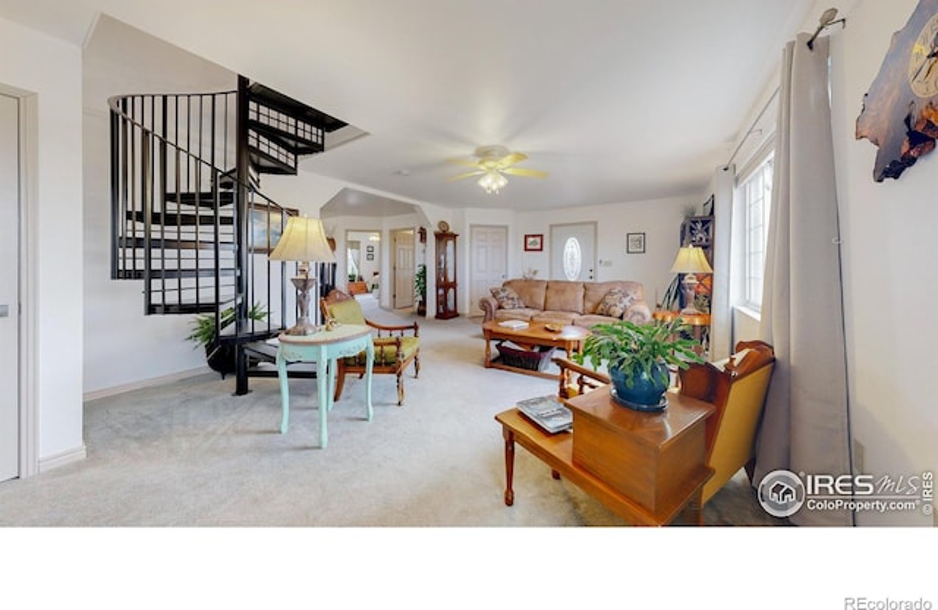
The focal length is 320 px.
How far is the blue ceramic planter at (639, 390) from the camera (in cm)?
111.5
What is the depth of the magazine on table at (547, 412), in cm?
150.6
